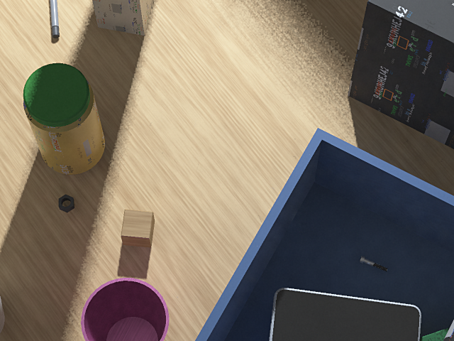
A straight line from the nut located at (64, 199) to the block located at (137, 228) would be 0.10 m long.
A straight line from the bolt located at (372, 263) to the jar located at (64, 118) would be 0.36 m long.
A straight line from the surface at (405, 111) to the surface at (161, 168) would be 0.27 m long.
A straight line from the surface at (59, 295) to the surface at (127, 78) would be 0.26 m long.
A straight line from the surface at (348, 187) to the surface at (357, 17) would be 0.23 m long.
